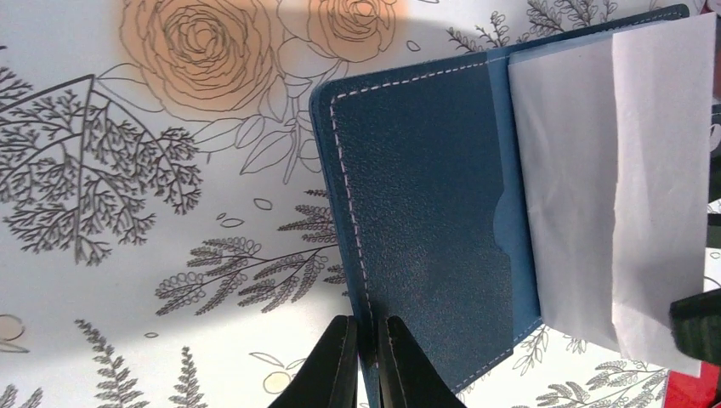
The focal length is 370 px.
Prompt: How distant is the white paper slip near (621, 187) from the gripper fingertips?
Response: 7.9 cm

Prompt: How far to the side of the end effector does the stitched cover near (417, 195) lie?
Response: Right by 1.3 cm

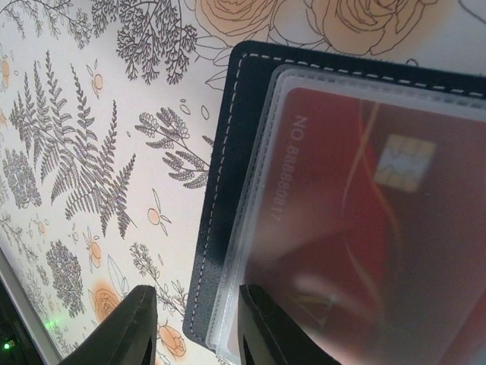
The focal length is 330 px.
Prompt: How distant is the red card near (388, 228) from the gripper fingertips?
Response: 5.3 cm

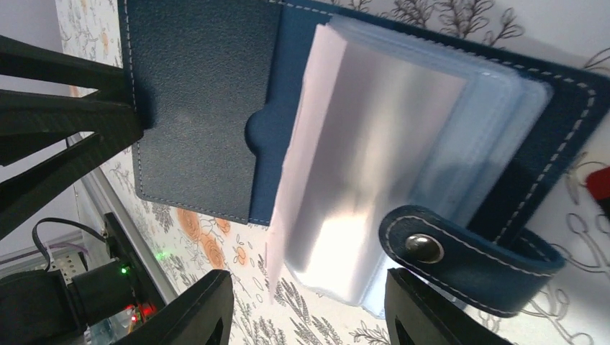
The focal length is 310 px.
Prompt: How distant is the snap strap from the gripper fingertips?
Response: 4.9 cm

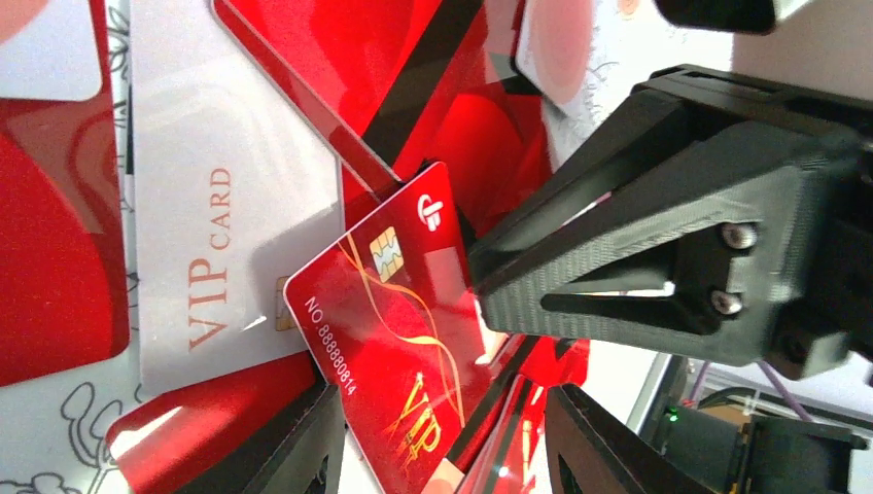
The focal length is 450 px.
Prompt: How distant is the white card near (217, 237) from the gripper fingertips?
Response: 5.7 cm

